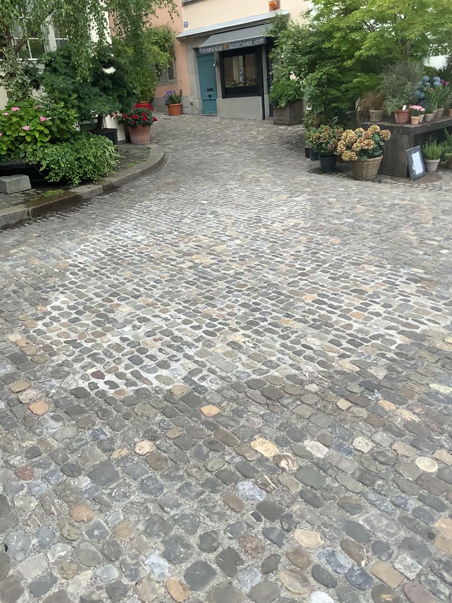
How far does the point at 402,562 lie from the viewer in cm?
168

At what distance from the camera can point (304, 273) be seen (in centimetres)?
418

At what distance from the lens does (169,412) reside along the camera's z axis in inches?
97.8

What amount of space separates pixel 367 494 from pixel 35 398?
171 cm

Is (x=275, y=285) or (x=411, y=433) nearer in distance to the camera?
(x=411, y=433)

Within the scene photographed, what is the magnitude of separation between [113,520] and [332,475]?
34.7 inches

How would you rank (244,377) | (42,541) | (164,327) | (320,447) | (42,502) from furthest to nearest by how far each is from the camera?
(164,327)
(244,377)
(320,447)
(42,502)
(42,541)

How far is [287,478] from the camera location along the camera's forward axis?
6.72ft

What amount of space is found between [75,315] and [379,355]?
2.08 m

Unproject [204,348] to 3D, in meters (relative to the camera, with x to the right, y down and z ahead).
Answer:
(-0.12, 0.33, 3.07)

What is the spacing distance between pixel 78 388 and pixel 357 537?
63.2 inches

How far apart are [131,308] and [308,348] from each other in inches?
53.5

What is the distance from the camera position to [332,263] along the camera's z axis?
14.3ft

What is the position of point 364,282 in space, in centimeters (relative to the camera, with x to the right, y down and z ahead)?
(110, -10, 393)

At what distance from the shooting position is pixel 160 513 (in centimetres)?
190

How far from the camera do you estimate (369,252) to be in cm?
462

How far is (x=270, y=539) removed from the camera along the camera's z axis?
1.78 m

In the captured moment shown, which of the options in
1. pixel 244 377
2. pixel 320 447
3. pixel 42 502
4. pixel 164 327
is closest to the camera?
pixel 42 502

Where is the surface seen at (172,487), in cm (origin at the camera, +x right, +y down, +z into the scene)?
(-21, 78, 202)

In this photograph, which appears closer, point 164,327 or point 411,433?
point 411,433

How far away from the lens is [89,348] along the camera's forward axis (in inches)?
123

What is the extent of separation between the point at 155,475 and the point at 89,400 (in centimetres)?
69

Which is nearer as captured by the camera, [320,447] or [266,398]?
[320,447]
